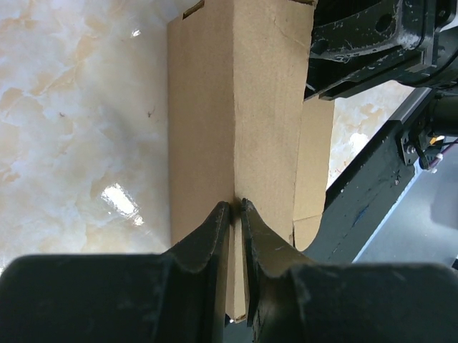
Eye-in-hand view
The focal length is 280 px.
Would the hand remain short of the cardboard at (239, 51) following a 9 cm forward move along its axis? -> no
